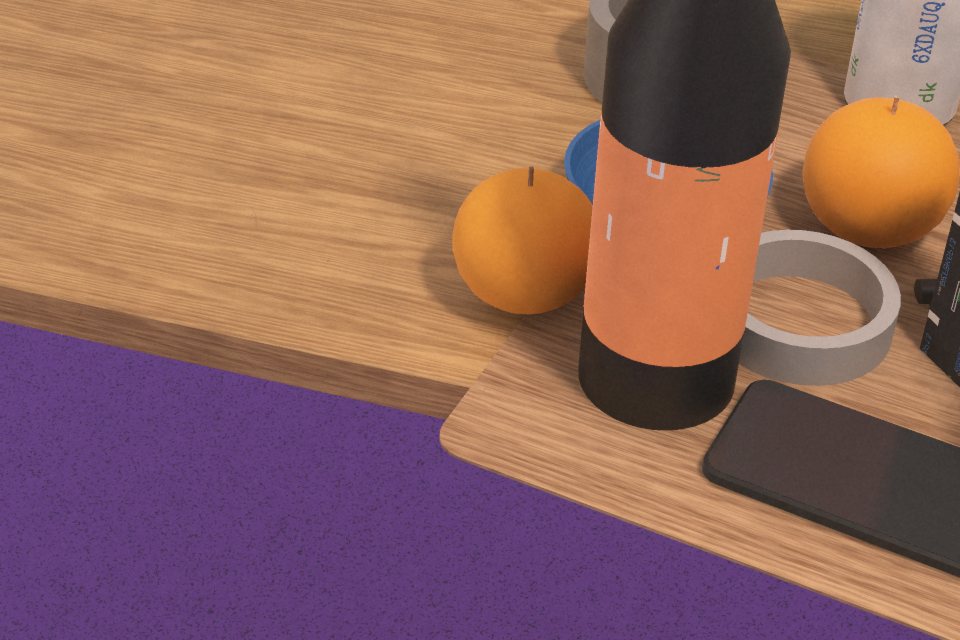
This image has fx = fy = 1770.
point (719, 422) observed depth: 32.8 inches
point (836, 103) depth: 41.2 inches
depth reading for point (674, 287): 30.4 inches
